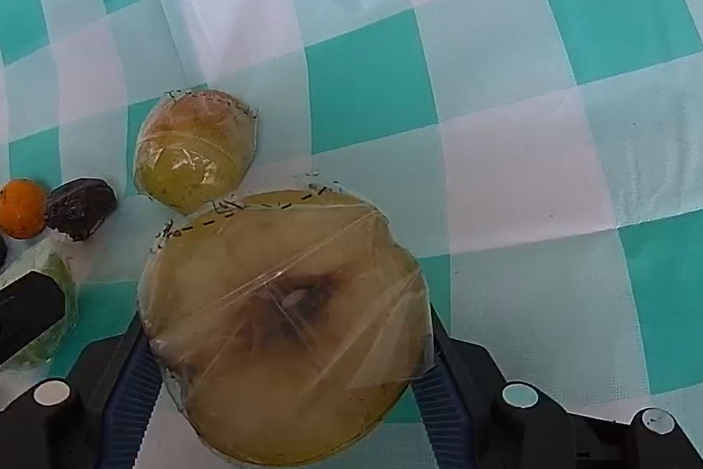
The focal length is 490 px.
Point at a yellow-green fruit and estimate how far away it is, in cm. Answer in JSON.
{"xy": [195, 143], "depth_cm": 21.4}
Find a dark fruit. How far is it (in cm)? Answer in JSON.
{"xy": [76, 208], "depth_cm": 24.0}
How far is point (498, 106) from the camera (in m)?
0.17
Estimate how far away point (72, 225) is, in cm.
24.4
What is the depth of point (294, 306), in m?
0.10
